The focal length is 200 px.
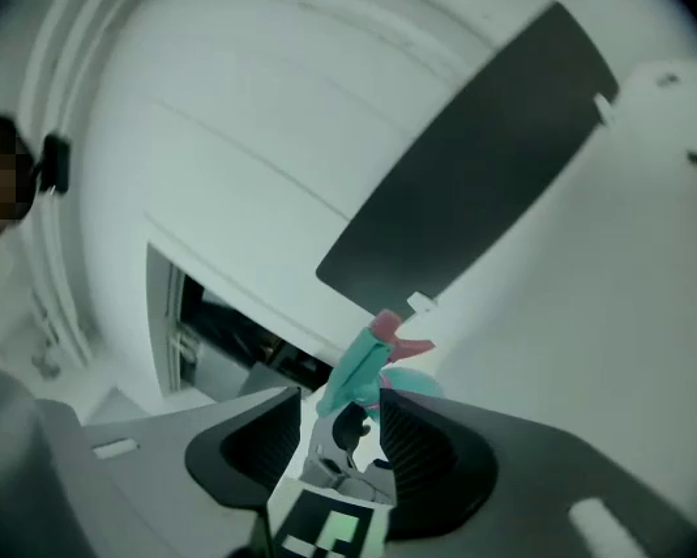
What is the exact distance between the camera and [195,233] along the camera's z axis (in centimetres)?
65.0

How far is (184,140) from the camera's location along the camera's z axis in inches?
19.68

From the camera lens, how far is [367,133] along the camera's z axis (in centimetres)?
48.6

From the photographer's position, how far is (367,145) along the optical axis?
0.500 m

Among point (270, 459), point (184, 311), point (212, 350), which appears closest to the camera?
point (270, 459)

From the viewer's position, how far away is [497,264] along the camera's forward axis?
30.9cm

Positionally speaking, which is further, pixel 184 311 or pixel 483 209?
pixel 184 311

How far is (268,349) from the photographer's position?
1461 millimetres

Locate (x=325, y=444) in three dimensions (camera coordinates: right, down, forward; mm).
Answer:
(-20, 153, 148)

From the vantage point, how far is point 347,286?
16.03 inches

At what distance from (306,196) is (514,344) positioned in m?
0.608

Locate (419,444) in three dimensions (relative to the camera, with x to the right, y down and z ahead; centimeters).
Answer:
(3.0, 6.8, 6.5)

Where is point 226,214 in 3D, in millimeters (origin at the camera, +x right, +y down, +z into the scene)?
(-430, -230, 613)

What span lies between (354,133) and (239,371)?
1811 mm

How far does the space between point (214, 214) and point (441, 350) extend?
2.625 feet

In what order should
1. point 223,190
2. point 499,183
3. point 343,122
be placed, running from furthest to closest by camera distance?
point 223,190 > point 343,122 > point 499,183

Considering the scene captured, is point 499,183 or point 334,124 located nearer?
point 499,183

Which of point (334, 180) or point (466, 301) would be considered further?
point (334, 180)

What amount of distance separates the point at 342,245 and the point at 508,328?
11.75 inches

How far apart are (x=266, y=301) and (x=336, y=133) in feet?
2.092

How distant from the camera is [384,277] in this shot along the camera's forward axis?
1.275ft

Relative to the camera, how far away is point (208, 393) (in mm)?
1799

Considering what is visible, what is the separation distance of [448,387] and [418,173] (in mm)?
334
